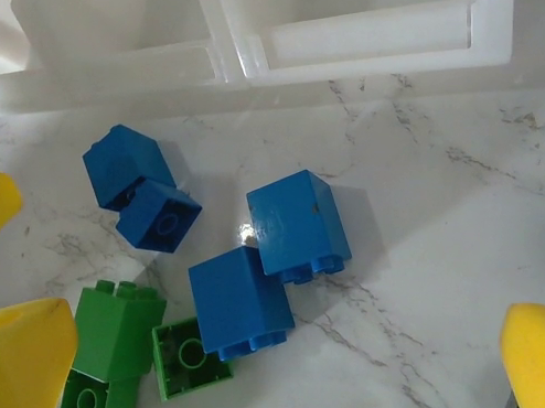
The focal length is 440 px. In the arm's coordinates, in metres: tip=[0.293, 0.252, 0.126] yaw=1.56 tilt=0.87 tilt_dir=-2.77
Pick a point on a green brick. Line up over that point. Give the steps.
Green brick: pixel (115, 321)
Spot straight below the gripper: (394, 320)
Error right in the picture ≈ -0.128 m
Error up in the picture ≈ -0.001 m
Picture right, in the arm's axes = (cos(yaw), sin(yaw)) = (cos(1.56), sin(1.56)) = (0.011, 1.000)
Picture up, in the arm's axes = (-sin(yaw), cos(yaw)) = (-1.000, 0.011)
Move = error right * picture right + error up * picture up = -0.128 * (0.011, 1.000) + (-0.001) * (-1.000, 0.011) = (0.000, -0.128) m
Target = tip + move = (0.293, 0.252) + (0.000, -0.128) = (0.293, 0.124) m
Distance to move = sqrt(0.000^2 + (-0.128)^2) = 0.128 m
Lined up to begin with (within 0.02 m)? 0.128 >= 0.02, so no
